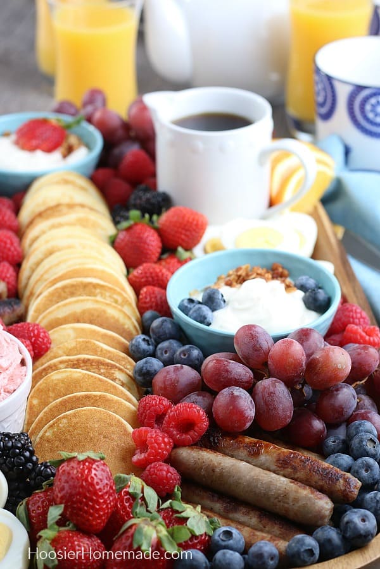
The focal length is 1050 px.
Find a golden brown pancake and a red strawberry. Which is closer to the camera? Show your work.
Golden brown pancake: at (68, 387), depth: about 52.8 cm
Red strawberry: at (85, 490), depth: about 43.8 cm
Depths: 43.8 < 52.8
Answer: red strawberry
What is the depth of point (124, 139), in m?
0.77
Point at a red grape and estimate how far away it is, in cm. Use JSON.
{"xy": [272, 404], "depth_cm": 49.0}
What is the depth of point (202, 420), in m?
0.49
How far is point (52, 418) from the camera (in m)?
0.52
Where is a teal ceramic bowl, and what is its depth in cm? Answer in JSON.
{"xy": [227, 263], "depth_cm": 60.8}
